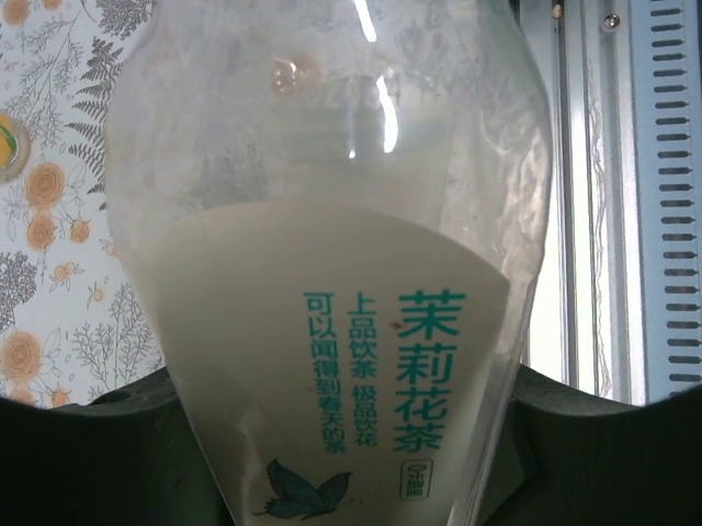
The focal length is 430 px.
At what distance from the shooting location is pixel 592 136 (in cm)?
29.0

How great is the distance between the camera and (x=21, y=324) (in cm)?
36.0

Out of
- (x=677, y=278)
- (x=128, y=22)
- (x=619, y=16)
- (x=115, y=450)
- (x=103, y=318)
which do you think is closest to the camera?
(x=115, y=450)

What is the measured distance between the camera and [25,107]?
1.256 feet

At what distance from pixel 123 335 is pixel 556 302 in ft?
1.06

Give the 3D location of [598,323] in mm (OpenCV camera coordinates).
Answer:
(164, 39, 278)

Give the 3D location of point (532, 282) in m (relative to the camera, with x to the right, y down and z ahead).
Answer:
(0.125, 0.012, 0.287)

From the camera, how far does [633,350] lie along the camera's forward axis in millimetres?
272

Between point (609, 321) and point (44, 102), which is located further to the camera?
point (44, 102)

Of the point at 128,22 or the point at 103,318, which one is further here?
the point at 128,22

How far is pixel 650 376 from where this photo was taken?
0.882 ft

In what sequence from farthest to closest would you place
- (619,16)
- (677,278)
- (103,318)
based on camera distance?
(103,318)
(619,16)
(677,278)

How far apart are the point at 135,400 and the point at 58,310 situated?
34.3cm

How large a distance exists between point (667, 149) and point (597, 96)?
57 mm

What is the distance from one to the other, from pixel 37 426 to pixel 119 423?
0.01 m

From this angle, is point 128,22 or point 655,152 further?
point 128,22

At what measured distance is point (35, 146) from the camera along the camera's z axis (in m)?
0.38

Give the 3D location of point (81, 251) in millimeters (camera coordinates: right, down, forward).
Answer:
(-222, -10, 356)

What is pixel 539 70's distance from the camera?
30.0 centimetres

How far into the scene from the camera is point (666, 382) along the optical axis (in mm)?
267

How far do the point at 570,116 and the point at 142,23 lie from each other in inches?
13.97

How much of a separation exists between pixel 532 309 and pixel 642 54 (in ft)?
0.62

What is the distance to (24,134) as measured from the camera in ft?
1.25
